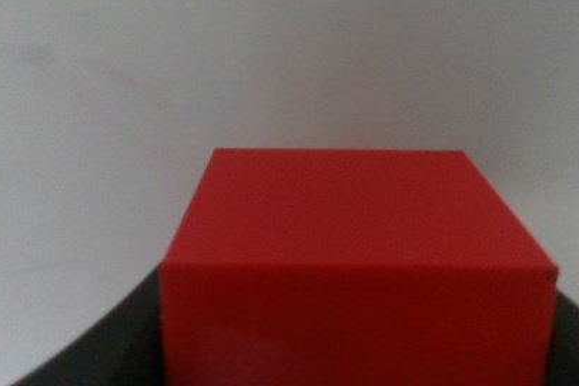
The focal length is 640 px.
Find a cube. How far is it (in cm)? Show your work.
Location: (357, 265)
Endpoints: (160, 267), (555, 267)
Span in the image = 555 - 160 = 395 px
Physical span ≈ 5.6 cm
Distance = focal length * physical span / span in the image = 640 * 5.6 / 395 = 9.1 cm
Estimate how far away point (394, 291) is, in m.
0.092
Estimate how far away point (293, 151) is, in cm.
15.2
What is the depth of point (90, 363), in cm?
7.7
